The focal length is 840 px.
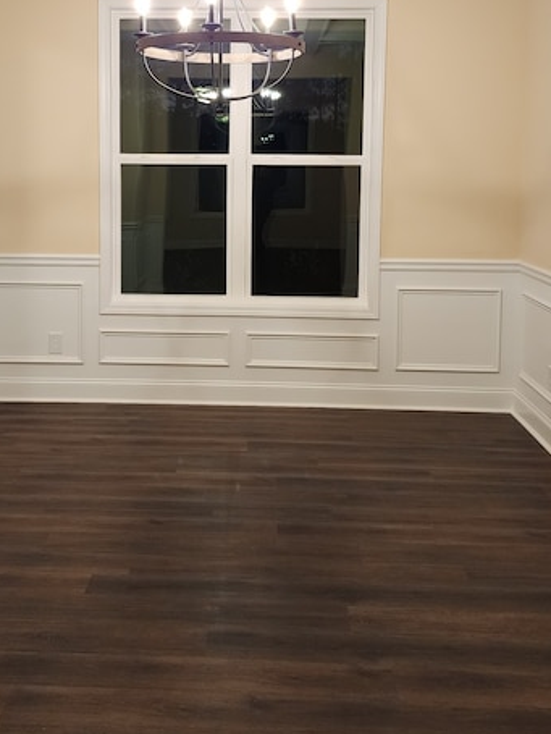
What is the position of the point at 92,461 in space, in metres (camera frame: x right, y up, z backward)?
(-0.93, -0.47, -4.33)

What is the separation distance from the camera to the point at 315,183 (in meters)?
5.24

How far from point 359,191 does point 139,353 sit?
5.65ft

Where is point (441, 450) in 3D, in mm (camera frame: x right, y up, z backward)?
(884, -426, -4657)

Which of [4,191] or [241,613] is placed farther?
[4,191]

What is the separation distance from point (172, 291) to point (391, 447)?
1.74 m

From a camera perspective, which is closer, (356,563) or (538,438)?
(356,563)

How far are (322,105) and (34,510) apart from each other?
9.68ft

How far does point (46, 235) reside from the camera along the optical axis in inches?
203

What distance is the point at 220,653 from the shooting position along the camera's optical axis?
9.12ft

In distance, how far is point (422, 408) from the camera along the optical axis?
537cm

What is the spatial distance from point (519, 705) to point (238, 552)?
1.20 meters

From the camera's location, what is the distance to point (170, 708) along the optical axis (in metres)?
2.51

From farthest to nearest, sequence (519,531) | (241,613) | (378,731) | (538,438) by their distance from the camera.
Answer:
1. (538,438)
2. (519,531)
3. (241,613)
4. (378,731)

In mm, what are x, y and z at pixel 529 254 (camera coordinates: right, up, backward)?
(1504, 677, -5026)

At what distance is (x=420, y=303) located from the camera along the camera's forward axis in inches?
207

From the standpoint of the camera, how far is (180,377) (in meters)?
5.36

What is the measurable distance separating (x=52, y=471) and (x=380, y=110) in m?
2.82

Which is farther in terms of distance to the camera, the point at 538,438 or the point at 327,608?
the point at 538,438

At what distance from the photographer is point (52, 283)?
17.1 feet

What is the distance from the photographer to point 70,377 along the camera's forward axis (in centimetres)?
534

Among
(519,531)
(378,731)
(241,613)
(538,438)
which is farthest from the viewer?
(538,438)

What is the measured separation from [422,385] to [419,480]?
1.23 m
